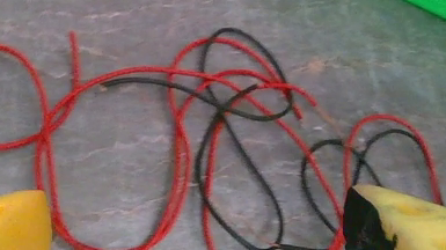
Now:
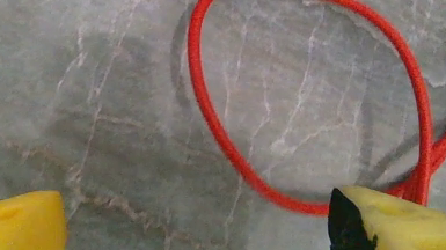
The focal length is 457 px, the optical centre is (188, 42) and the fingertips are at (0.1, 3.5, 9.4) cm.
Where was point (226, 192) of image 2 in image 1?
out of view
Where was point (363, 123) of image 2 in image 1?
[18, 104]
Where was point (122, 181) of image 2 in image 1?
out of view
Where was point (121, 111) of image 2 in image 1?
out of view
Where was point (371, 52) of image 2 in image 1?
[15, 69]
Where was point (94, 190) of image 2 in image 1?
out of view
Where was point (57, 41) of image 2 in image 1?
out of view
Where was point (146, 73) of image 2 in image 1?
out of view
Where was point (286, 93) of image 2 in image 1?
out of view
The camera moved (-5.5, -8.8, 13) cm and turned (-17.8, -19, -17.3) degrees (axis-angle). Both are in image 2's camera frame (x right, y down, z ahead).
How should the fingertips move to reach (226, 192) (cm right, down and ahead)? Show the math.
Match in image 1: out of view, so can't triangulate
Depth ≈ 12.7 cm
Right of the camera = (x − centre x) × depth / focal length = (226 − 188) × 12.7 / 457 = 1.1 cm
Down from the camera = (y − centre y) × depth / focal length = (192 − 42) × 12.7 / 457 = 4.2 cm
From the fingertips = (right, down, depth) − fingertips = (1.1, 4.2, 12.7) − (0.1, 3.5, 9.4) = (1.0, 0.7, 3.3) cm
Between the fingers? no
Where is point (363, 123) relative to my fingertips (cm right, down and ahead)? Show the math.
Match in image 1: (18, 104)
Lens distortion: small
With the camera's turn undone = (18, 104) rotated by (17.8, 19, 17.3) degrees = (185, -67)
Parallax in y = -67 − 123 = -190 px
Pixels from centre = -67 − 42 = -109 px
Depth = (focal length × move down − pixels from centre × move ahead) / parallax = (457 × (-8.8) − (-109) × 13) / (-190) = (-4021.6 − (-1417)) / (-190) = -2604.6 / (-190) = 13.7 cm
Right of the camera = (x − centre x) × depth / focal length = (363 − 188) × 13.7 / 457 = 5.2 cm
Down from the camera = (y − centre y) × depth / focal length = (123 − 42) × 13.7 / 457 = 2.4 cm
From the fingertips = (right, down, depth) − fingertips = (5.2, 2.4, 13.7) − (0.1, 3.5, 9.4) = (5.1, -1.1, 4.3) cm
Between the fingers? no
